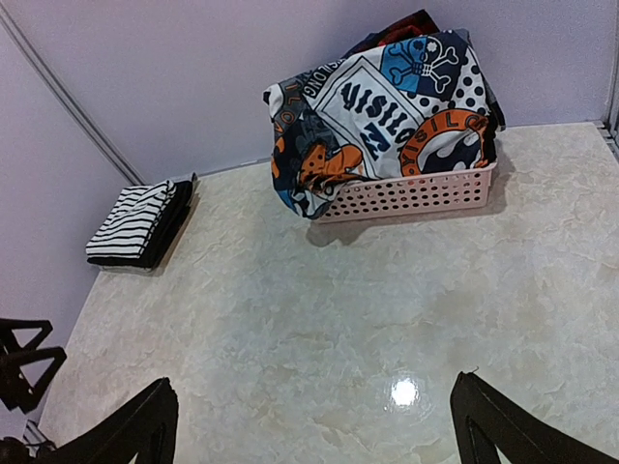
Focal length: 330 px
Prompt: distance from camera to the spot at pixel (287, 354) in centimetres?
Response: 40.8

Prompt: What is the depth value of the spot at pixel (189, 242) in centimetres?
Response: 63.3

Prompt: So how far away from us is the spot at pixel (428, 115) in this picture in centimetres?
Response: 37.4

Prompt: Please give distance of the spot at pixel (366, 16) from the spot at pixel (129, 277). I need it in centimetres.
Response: 68.5

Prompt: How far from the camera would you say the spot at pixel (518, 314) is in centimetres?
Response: 32.3

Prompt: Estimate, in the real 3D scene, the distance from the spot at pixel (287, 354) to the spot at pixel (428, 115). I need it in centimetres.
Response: 35.2

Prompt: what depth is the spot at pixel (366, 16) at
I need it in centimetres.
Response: 43.7

